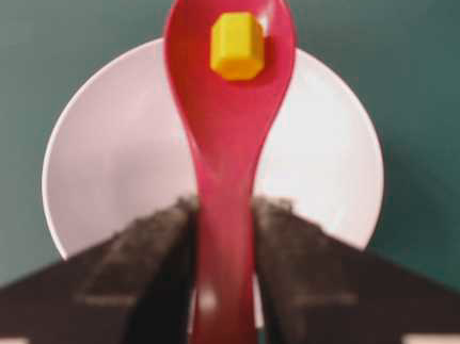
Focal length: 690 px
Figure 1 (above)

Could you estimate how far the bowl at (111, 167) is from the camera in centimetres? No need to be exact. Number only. 36
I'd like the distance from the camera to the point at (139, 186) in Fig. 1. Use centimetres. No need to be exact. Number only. 37
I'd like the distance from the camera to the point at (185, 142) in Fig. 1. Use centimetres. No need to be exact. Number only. 38
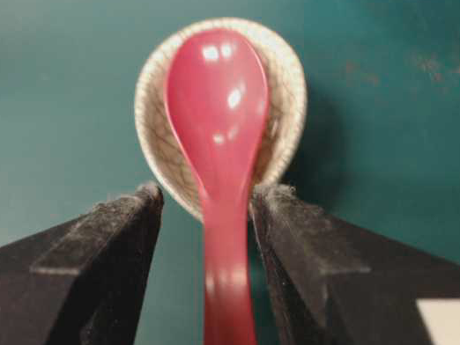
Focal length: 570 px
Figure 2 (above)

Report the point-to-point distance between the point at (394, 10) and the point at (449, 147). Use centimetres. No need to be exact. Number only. 8
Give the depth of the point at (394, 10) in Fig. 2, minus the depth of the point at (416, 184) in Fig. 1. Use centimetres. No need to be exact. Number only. -12
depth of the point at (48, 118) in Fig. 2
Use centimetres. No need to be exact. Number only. 25
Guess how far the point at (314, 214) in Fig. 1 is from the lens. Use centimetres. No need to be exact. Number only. 35
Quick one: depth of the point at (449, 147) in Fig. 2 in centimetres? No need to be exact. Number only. 22
